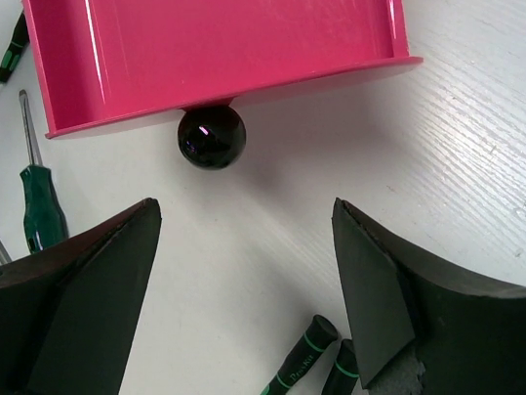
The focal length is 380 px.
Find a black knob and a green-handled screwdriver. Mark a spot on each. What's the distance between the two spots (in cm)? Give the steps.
Black knob: at (210, 133), depth ≈ 15.9 cm
Green-handled screwdriver: at (43, 223), depth ≈ 34.7 cm
Offset in the image plane ≈ 19.0 cm
Depth offset = 34.7 - 15.9 = 18.8 cm
Straight-line distance = √(offset in the image plane² + depth offset²) = √(19.0² + 18.8²) = 26.7 cm
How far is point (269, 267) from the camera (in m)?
0.273
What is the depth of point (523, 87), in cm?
22.0
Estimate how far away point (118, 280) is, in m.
0.106
